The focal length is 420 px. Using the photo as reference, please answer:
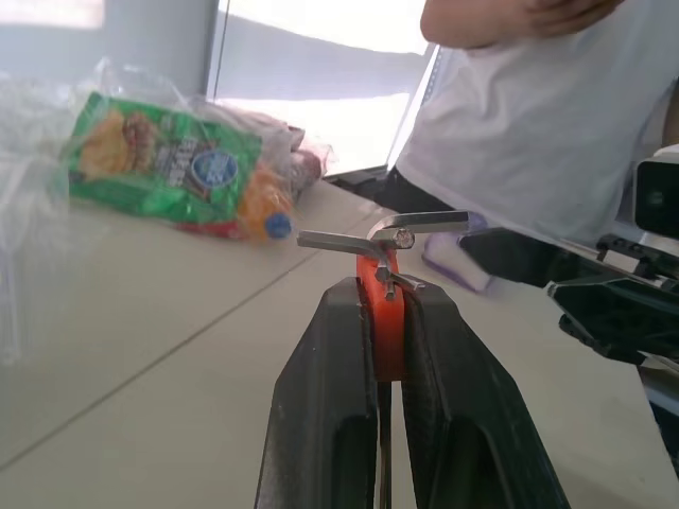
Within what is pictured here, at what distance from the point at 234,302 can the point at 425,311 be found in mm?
314

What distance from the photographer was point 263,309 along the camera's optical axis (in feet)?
1.231

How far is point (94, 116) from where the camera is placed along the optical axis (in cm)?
47.1

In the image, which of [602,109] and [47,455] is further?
[602,109]

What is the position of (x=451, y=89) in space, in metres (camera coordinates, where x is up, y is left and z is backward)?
(0.313, -0.209, -0.768)

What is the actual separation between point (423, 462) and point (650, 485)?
1.248 ft

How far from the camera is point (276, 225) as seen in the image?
1.516ft

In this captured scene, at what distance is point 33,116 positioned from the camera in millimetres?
419

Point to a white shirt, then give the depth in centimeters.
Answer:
(551,116), 67.9 centimeters

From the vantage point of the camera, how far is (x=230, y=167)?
48.2 cm

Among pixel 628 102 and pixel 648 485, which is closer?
pixel 648 485

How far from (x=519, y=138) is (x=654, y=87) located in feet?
0.671

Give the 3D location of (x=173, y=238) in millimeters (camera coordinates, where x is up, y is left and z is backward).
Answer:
(21, 170, -432)

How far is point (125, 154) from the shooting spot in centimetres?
45.9

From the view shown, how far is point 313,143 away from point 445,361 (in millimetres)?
691

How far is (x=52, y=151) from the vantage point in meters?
0.442

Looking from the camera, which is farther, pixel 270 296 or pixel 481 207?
pixel 481 207

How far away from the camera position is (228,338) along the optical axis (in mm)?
330
